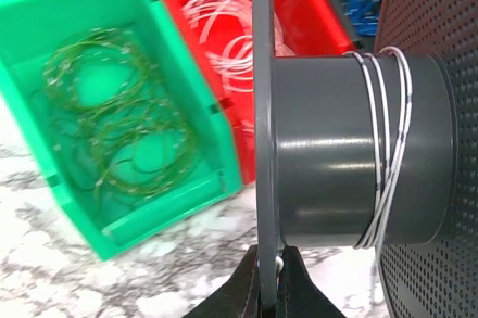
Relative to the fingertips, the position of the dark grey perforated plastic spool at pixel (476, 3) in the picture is higher.
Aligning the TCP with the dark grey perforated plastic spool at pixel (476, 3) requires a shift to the right.
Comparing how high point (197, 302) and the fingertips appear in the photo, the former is lower.
